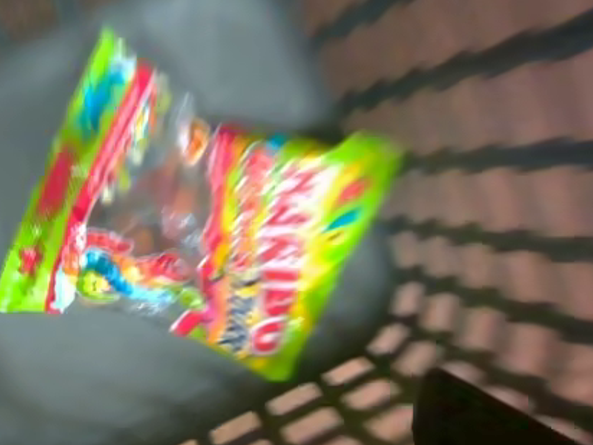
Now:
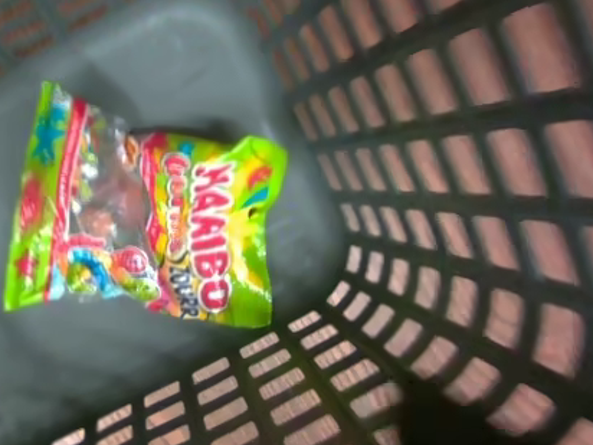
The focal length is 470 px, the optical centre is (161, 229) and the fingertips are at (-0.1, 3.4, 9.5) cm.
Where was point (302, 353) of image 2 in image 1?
[352, 414]
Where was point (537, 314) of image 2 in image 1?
out of view
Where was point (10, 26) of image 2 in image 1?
[11, 2]
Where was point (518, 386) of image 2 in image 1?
out of view
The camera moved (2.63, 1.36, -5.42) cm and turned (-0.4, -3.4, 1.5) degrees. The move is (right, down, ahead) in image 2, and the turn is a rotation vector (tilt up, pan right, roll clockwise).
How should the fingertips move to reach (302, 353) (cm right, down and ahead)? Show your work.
In image 1: (352, 414)
Lens distortion: small
Corrected for the turn = (352, 414) rotated by (0.4, 3.4, -1.5) degrees = (390, 410)
Shift in x = 390 - 302 = 88 px
Pixels from centre = 390 - 161 = 229 px
Depth = (focal length * move right - pixels from centre * move ahead) / shift = (470 * 2.63 - 229 * (-5.42)) / 88 = (1236.1 - (-1241.18)) / 88 = 2477.28 / 88 = 28.2 cm
Right of the camera = (x - centre x) * depth / focal length = (302 - 161) * 28.2 / 470 = 8.5 cm
Down from the camera = (y - centre y) * depth / focal length = (353 - 229) * 28.2 / 470 = 7.4 cm
Offset = (right, down, depth) - fingertips = (8.5, 7.4, 28.2) - (-0.1, 3.4, 9.5) = (8.6, 4.0, 18.7) cm
Between the fingers? no
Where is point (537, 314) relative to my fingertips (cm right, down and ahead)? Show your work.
In image 1: out of view, so can't triangulate
Estimated depth ≈ 17.3 cm
Right of the camera ≈ 14.1 cm
Down from the camera ≈ 3.2 cm
Offset = (right, down, depth) - fingertips = (14.1, 3.2, 17.3) - (-0.1, 3.4, 9.5) = (14.2, -0.2, 7.8) cm
Between the fingers? no
